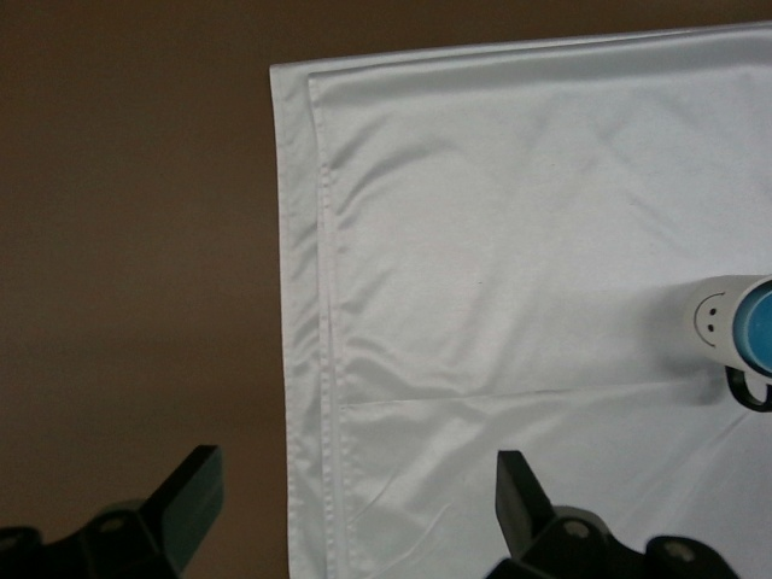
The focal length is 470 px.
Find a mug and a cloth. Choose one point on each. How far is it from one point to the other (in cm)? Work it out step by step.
Mug: pixel (714, 317), depth ≈ 41.1 cm
Cloth: pixel (507, 241), depth ≈ 48.7 cm
Offset across the image ≈ 18.3 cm
Depth offset = 48.7 - 41.1 = 7.6 cm
Straight-line distance = sqrt(offset across the image^2 + depth offset^2) = sqrt(18.3^2 + 7.6^2) = 19.8 cm
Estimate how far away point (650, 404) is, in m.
0.48
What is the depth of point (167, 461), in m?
0.54
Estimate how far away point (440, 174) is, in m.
0.49
